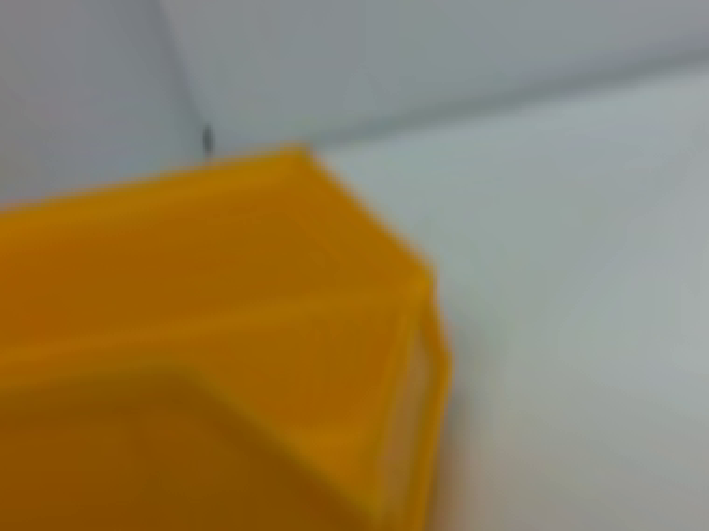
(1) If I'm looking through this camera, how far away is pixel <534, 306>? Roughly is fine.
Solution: Pixel <534, 306> appears at a camera distance of 54 cm.
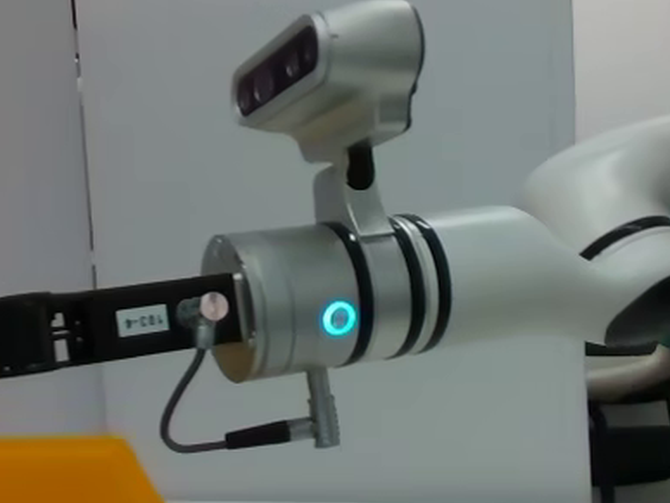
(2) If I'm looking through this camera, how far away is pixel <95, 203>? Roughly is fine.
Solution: Pixel <95, 203> appears at a camera distance of 87 cm.
